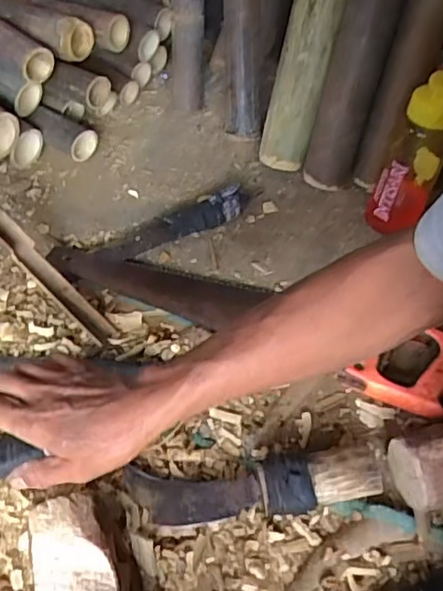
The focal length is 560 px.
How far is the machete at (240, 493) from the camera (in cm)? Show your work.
Endpoints: (127, 495), (385, 472)
Physical size ≈ 24.4 cm
Apparent size = sqrt((385 - 127)^2 + (495 - 472)^2) = 259 px
Distance = focal length * physical size / apparent size = 560 * 24.4 / 259 = 52.8 cm
